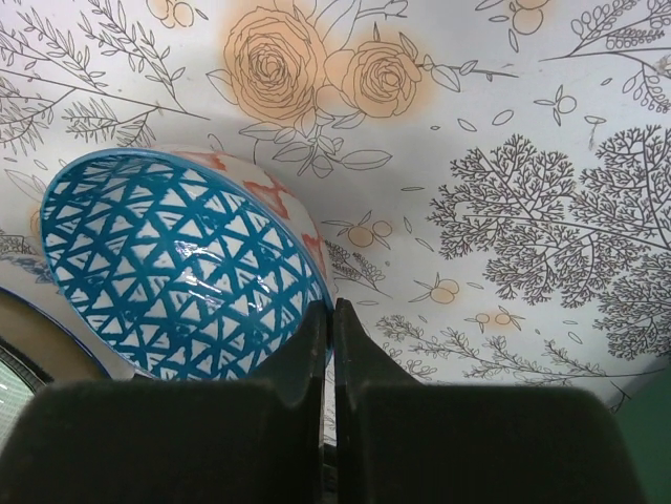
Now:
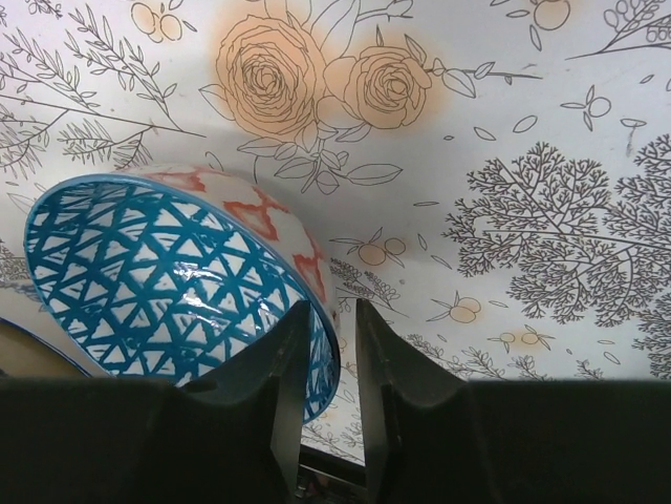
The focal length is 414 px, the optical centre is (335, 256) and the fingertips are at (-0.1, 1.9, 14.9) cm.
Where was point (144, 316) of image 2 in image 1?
[142, 291]
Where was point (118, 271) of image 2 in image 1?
[121, 246]
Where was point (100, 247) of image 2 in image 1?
[107, 220]
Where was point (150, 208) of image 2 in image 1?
[158, 187]
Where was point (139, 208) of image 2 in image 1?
[149, 186]
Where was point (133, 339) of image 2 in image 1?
[131, 312]
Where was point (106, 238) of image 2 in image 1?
[114, 213]
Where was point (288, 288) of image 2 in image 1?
[283, 271]
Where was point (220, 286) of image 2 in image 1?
[217, 266]
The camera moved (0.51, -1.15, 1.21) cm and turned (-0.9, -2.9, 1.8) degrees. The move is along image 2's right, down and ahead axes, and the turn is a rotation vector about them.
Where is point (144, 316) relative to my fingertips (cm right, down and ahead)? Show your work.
Same point in image 1: (142, 291)
Lens distortion: small
Without the rotation = (142, 291) rotated by (0.9, 2.9, -1.8) degrees = (168, 289)
Parallax in y = 289 - 316 = -27 px
Pixels from centre = 289 - 256 = 33 px
Depth = (focal length × move down - pixels from centre × move ahead) / parallax = (414 × (-1.15) - 33 × 1.21) / (-27) = (-476.1 - 39.93) / (-27) = -516.03 / (-27) = 19.1 cm
Right of the camera = (x - centre x) × depth / focal length = (144 - 335) × 19.1 / 414 = -8.8 cm
Down from the camera = (y - centre y) × depth / focal length = (316 - 256) × 19.1 / 414 = 2.8 cm
Offset = (right, down, depth) - fingertips = (-8.8, 2.8, 19.1) - (-0.1, 1.9, 14.9) = (-8.7, 0.9, 4.2) cm
Between the fingers? no
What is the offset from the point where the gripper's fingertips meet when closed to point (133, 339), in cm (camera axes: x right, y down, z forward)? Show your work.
Same point in image 1: (131, 312)
Lens distortion: small
Without the rotation = (131, 312) rotated by (0.9, 2.9, -1.8) degrees = (159, 310)
Parallax in y = 310 - 339 = -29 px
Pixels from centre = 310 - 256 = 54 px
Depth = (focal length × move down - pixels from centre × move ahead) / parallax = (414 × (-1.15) - 54 × 1.21) / (-29) = (-476.1 - 65.34) / (-29) = -541.44 / (-29) = 18.7 cm
Right of the camera = (x - centre x) × depth / focal length = (133 - 335) × 18.7 / 414 = -9.1 cm
Down from the camera = (y - centre y) × depth / focal length = (339 - 256) × 18.7 / 414 = 3.7 cm
Offset = (right, down, depth) - fingertips = (-9.1, 3.7, 18.7) - (-0.1, 1.9, 14.9) = (-9.0, 1.8, 3.8) cm
Between the fingers? no
